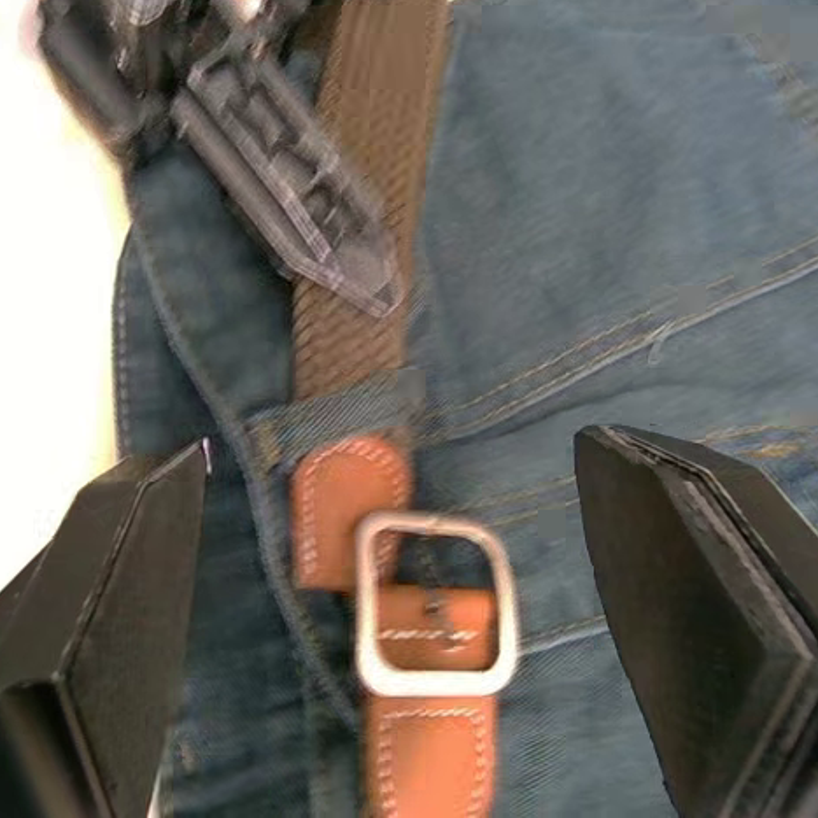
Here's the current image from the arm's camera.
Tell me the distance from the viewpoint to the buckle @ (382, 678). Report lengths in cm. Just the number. 12.9
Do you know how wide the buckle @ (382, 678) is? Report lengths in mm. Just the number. 32
